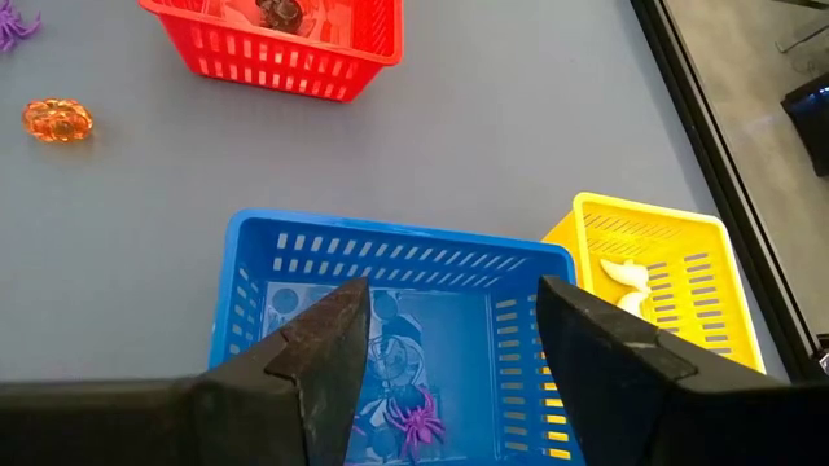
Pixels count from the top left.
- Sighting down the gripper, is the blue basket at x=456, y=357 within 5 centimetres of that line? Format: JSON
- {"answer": false}
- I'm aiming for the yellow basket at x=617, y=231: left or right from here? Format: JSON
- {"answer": "right"}
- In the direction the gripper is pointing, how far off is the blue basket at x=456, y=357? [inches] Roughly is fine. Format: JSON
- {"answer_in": 3}
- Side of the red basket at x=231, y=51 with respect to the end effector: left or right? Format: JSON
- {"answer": "left"}
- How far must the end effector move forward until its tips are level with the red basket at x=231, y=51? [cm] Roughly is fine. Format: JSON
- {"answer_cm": 12}
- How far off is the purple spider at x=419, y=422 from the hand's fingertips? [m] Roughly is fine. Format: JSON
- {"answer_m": 0.12}
